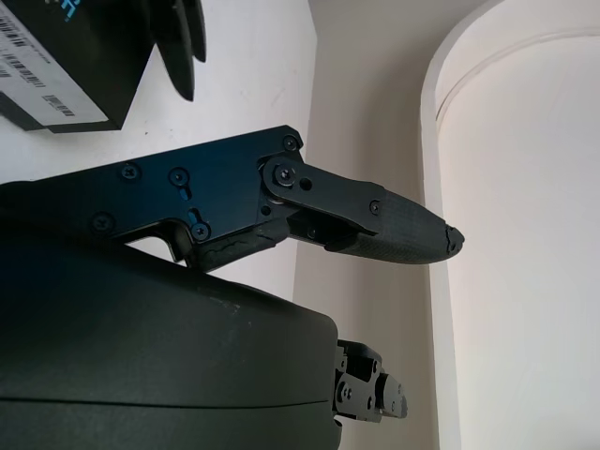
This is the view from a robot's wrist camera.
(1) Estimate, in the real 3D scene, the distance from the point at 57,144 to the point at 11,164. No need to be exact.
Solution: 3 centimetres
(2) Give the depth of the point at 33,139 relative to the camera. No need to be exact.
Solution: 21 centimetres
(3) What distance separates the point at 63,162 from the camera? No need to be exact.
Solution: 23 centimetres
(4) please estimate depth for the point at 57,144
No need to be exact.
Solution: 22 centimetres
(5) depth from camera for the point at 11,164
No need to be exact.
Solution: 20 centimetres
(6) From the camera, how far is the point at 22,153? No need to be exact.
Solution: 20 centimetres
(7) is the point at 39,142 closer than 50 centimetres to the camera
Solution: Yes
(8) Calculate the distance from the point at 33,139 to the point at 63,162. No need to be exact.
Solution: 2 centimetres
